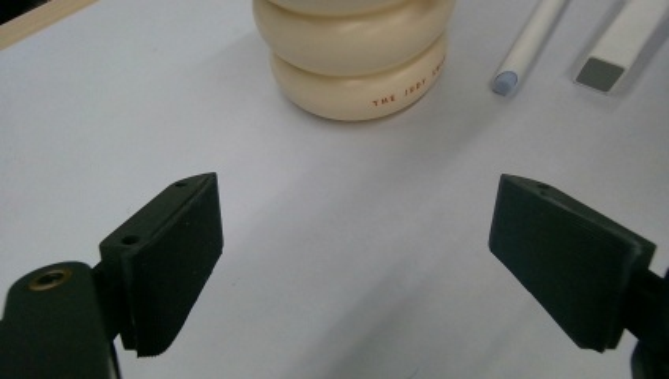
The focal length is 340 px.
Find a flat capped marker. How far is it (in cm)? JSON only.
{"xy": [624, 48], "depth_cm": 17.5}
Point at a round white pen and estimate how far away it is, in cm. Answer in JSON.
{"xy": [526, 48], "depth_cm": 19.7}
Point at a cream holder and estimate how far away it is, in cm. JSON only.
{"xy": [358, 59], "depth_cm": 15.3}
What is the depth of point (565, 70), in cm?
19.9
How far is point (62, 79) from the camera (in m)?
0.25
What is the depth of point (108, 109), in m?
0.23
